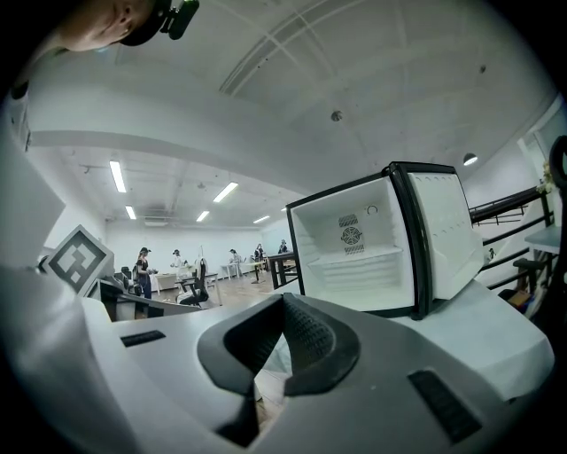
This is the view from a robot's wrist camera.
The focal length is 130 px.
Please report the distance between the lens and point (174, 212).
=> 4140 mm
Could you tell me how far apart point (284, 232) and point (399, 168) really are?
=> 5322 mm
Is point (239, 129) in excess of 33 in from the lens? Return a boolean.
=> true
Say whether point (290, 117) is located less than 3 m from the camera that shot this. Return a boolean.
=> true
